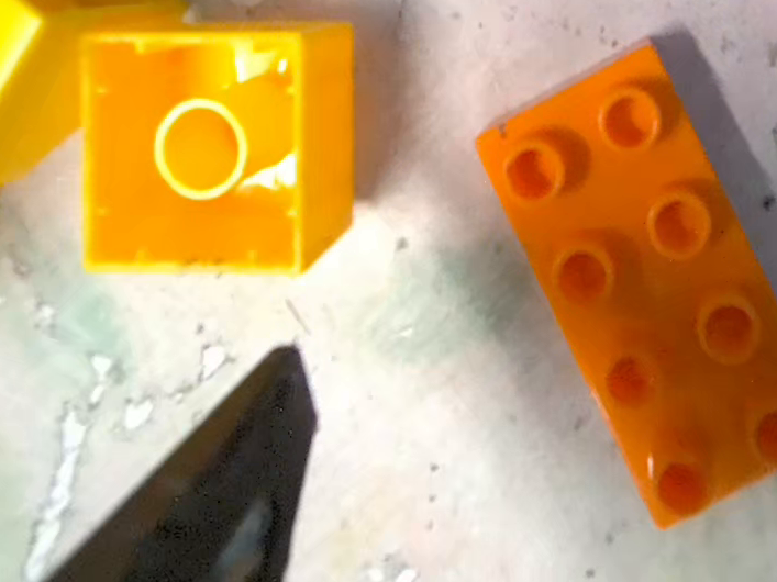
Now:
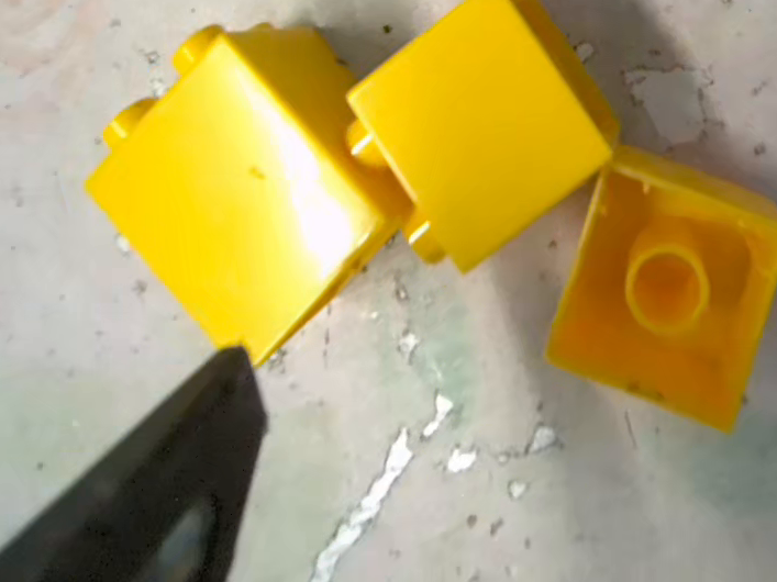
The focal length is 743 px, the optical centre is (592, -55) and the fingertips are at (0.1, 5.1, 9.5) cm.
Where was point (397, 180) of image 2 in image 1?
out of view
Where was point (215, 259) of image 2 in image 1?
out of view
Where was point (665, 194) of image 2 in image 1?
[169, 49]
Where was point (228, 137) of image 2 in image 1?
out of view
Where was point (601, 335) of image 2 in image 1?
[143, 221]
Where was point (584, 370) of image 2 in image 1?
[132, 264]
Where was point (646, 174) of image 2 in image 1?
[144, 33]
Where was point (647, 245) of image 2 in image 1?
[167, 110]
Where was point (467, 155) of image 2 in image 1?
out of view
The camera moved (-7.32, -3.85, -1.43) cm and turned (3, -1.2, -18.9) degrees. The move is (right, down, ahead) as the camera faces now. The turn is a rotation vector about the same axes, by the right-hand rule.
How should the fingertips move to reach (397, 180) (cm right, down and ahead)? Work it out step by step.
In image 1: out of view, so can't triangulate
Estimated depth ≈ 12.2 cm
Right of the camera ≈ -3.2 cm
Down from the camera ≈ 3.6 cm
Offset = (right, down, depth) − fingertips = (-3.2, 3.6, 12.2) − (0.1, 5.1, 9.5) = (-3.3, -1.5, 2.7) cm
If I closed now, would that point be between the fingertips? no
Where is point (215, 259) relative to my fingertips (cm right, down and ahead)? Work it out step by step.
In image 1: out of view, so can't triangulate
Estimated depth ≈ 11.5 cm
Right of the camera ≈ -5.9 cm
Down from the camera ≈ 4.5 cm
Offset = (right, down, depth) − fingertips = (-5.9, 4.5, 11.5) − (0.1, 5.1, 9.5) = (-6.0, -0.6, 2.0) cm
If I closed now, would that point be between the fingertips? no
